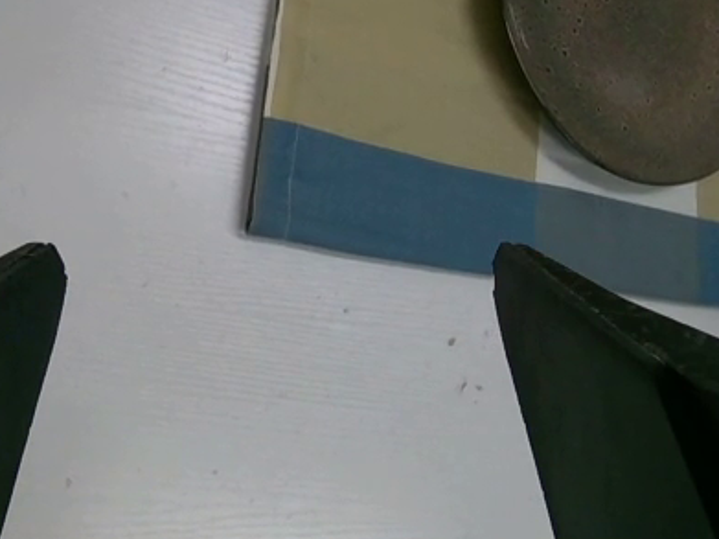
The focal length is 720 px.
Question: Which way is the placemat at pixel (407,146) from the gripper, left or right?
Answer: right

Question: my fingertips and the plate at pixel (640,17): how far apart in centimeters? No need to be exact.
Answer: 43 centimetres

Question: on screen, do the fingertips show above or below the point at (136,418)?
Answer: above

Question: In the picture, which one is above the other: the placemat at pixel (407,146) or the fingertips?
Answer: the placemat at pixel (407,146)

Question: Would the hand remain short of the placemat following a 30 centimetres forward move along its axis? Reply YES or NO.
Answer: NO

